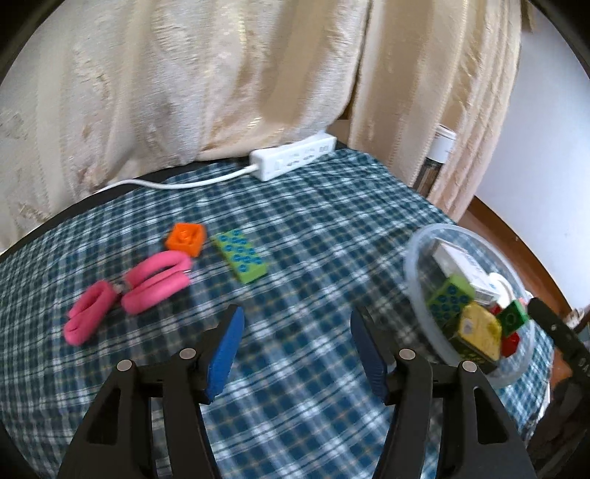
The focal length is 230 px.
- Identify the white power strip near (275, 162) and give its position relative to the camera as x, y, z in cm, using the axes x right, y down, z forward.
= (-3.1, -13.3, 32.5)
